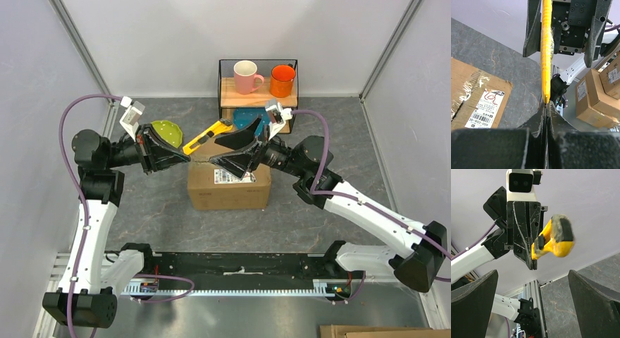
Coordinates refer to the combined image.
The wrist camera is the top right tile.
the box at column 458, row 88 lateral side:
left
